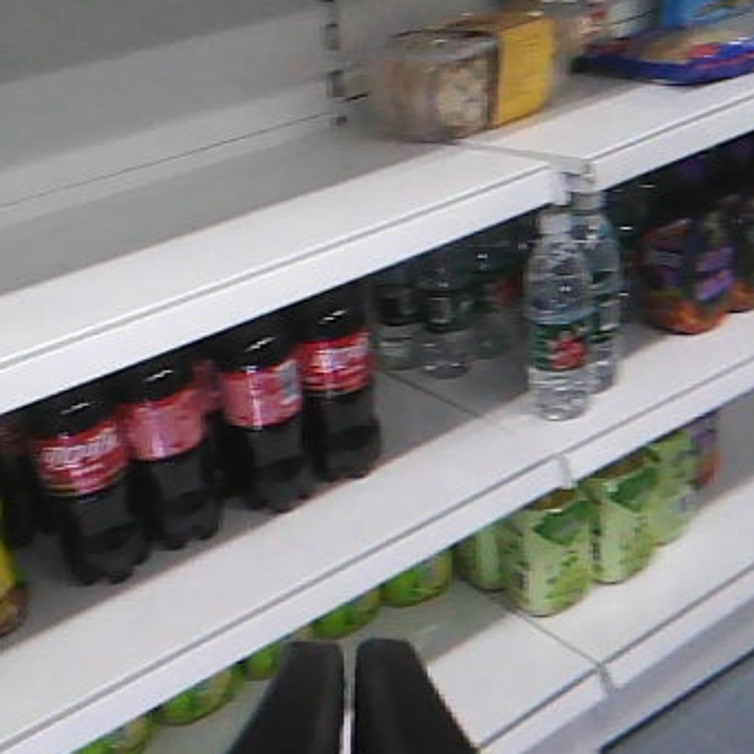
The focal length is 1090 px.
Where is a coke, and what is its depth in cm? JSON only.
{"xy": [329, 322], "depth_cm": 104.0}
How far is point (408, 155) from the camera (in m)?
1.054
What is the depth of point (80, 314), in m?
0.796
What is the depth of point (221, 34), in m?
1.106
